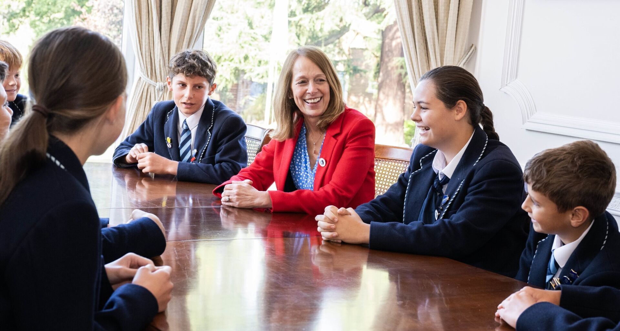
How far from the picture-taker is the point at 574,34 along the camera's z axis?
10.7 ft

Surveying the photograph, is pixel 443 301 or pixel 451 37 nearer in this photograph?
pixel 443 301

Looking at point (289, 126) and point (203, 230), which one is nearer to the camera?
point (203, 230)

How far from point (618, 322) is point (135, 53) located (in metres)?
3.33

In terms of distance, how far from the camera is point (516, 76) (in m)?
3.59

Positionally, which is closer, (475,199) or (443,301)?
(443,301)

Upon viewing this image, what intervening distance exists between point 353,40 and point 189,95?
1999 millimetres

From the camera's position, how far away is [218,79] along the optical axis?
4.37m

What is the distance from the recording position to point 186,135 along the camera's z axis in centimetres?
288

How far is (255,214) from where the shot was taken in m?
2.04

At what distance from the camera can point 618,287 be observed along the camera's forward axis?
133cm

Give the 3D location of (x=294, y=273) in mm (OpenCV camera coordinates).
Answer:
(-37, 250, 1371)

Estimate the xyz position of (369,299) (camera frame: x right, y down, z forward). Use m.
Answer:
(0.12, 0.28, 1.24)

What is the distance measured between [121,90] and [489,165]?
44.1 inches

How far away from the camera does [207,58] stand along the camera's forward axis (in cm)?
283

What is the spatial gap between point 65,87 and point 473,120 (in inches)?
53.4

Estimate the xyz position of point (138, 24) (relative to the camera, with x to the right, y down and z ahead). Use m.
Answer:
(-1.10, -0.90, 3.81)

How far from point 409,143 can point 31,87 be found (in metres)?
3.71

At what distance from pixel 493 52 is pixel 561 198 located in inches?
99.8

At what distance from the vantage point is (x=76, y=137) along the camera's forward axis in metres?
1.00

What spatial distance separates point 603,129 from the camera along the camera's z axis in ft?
10.0

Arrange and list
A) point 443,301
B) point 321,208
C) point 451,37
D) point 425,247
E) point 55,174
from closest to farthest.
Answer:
point 55,174 → point 443,301 → point 425,247 → point 321,208 → point 451,37

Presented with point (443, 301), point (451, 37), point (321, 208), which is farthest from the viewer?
point (451, 37)
